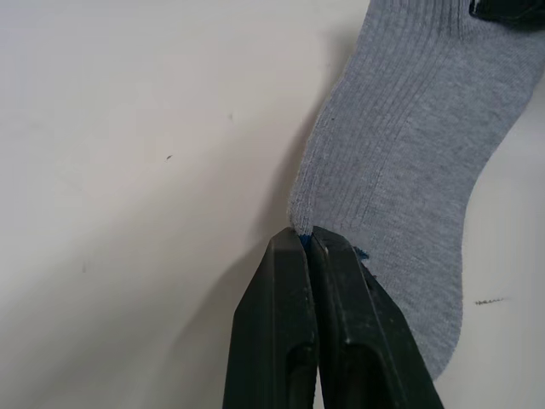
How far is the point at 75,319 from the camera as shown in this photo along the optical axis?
9.0 cm

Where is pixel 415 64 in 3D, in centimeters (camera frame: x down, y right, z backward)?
(-5.1, 5.4, -12.6)

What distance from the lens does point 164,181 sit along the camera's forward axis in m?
0.114

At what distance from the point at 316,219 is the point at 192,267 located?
0.041 meters

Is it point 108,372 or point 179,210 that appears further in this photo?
point 179,210

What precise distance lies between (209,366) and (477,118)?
12.8 cm

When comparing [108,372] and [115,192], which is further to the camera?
[115,192]

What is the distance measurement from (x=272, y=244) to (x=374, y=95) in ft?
0.233

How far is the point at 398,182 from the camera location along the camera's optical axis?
0.113 m

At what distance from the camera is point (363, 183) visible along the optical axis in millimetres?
110

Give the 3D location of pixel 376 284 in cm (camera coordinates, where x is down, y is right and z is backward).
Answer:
(1.7, 2.2, -7.0)

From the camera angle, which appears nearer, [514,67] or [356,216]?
[356,216]

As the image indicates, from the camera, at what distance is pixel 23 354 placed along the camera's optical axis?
0.273 feet

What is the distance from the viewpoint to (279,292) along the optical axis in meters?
0.064

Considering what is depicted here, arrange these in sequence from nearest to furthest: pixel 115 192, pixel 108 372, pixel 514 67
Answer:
pixel 108 372
pixel 115 192
pixel 514 67

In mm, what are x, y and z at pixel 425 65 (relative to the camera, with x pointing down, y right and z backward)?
(-52, 58, -127)

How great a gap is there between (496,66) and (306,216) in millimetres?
105

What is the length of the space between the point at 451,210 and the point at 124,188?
11.1 centimetres

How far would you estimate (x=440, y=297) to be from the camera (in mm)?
104

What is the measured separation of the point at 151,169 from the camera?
115 millimetres

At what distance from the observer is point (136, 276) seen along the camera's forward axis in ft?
0.324

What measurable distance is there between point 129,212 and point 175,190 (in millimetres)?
16

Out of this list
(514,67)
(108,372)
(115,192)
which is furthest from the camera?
(514,67)
